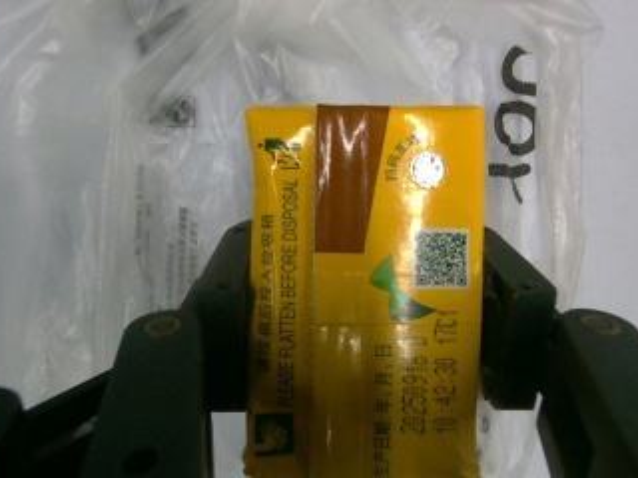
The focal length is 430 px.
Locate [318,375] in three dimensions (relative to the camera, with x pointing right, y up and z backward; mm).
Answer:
(0, -24, -77)

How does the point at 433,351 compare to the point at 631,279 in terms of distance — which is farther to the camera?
the point at 631,279

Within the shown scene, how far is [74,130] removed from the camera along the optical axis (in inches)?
7.99

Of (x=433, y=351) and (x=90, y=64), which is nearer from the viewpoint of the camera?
(x=433, y=351)

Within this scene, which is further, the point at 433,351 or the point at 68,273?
the point at 68,273

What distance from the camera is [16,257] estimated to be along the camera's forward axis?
208 millimetres

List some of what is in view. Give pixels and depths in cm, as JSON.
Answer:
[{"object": "small yellow drink carton", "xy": [363, 289], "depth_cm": 7.7}]

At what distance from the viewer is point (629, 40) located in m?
0.209

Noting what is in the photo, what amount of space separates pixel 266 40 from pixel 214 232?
0.091 m

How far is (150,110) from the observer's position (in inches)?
8.01

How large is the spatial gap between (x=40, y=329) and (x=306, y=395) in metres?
0.185

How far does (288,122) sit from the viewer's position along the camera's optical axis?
0.079m

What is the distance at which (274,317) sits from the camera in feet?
0.261

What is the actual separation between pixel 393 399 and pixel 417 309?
0.017m

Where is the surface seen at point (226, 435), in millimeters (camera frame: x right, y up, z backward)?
(-47, -99, -219)

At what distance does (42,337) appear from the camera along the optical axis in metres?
0.210

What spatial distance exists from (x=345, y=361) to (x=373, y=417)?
0.011 m

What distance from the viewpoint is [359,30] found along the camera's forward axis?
0.193 m
